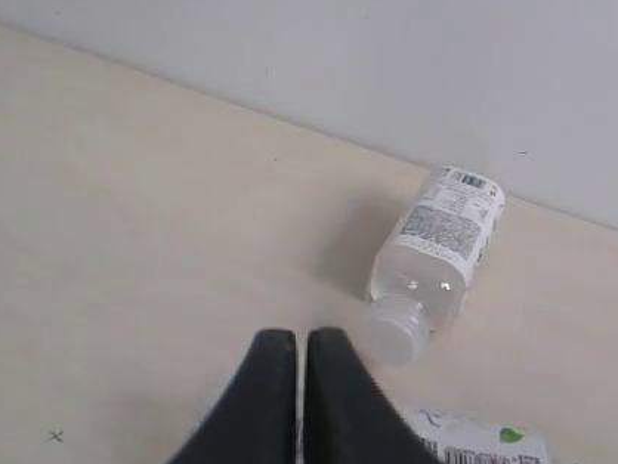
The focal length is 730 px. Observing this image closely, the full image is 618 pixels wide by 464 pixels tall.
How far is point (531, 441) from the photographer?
373mm

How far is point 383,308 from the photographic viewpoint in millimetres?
449

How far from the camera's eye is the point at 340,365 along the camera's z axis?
103 mm

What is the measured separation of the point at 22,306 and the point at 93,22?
0.37 m

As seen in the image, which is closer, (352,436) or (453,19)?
(352,436)

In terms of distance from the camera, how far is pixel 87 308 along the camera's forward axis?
0.49 metres

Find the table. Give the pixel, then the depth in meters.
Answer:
(48, 223), 0.545 meters

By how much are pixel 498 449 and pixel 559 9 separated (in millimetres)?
335

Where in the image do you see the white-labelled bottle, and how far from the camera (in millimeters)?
[439, 243], 477 millimeters

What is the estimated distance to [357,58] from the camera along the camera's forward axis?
633 millimetres

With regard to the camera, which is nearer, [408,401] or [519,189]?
[408,401]

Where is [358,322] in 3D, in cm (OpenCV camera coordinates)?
(3.4, 6.2, 50.4)

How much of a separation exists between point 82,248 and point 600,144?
0.41 m

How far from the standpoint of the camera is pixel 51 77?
2.344 ft

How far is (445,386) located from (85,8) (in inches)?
20.71

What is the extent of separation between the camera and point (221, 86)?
2.350 feet

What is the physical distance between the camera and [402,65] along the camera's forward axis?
24.38 inches

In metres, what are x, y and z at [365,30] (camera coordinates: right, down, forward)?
(0.049, -0.173, 0.615)

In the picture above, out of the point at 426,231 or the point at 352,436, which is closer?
the point at 352,436
